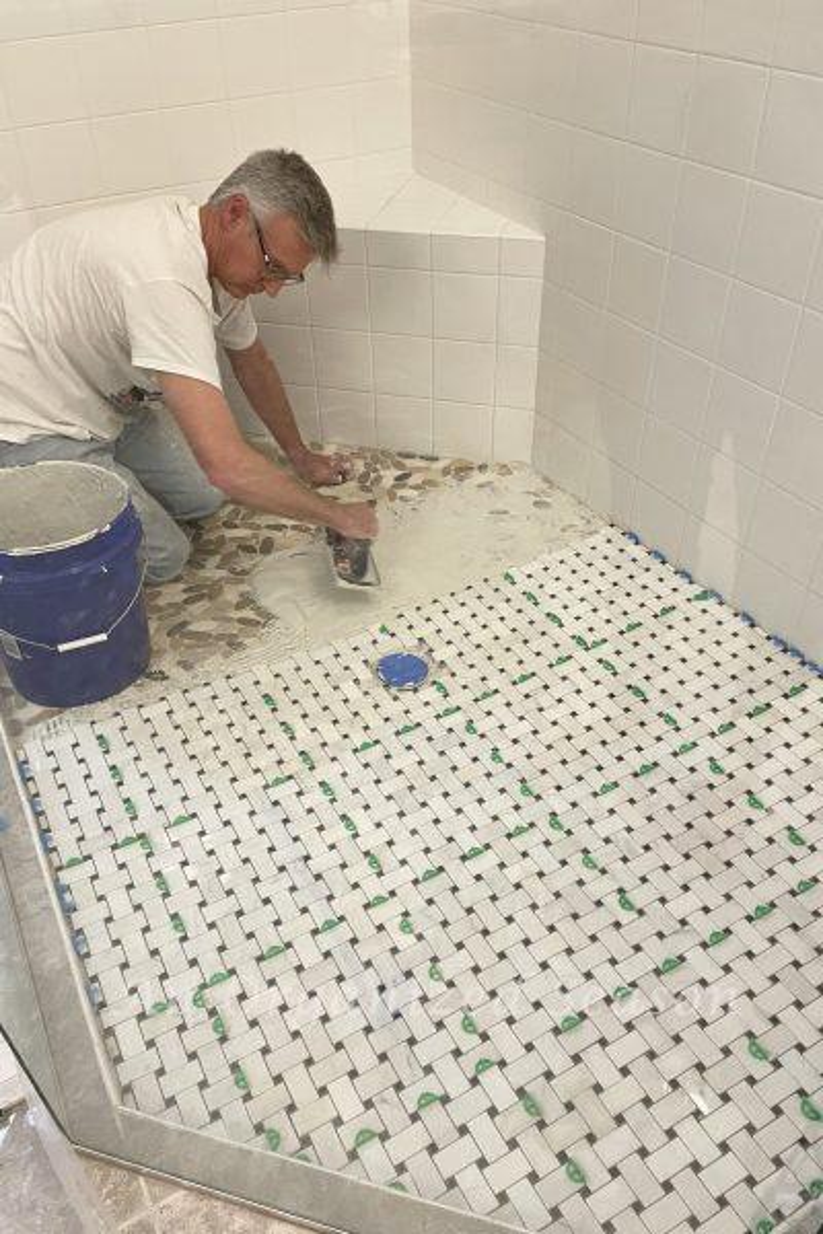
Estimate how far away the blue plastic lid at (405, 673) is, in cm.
188.1
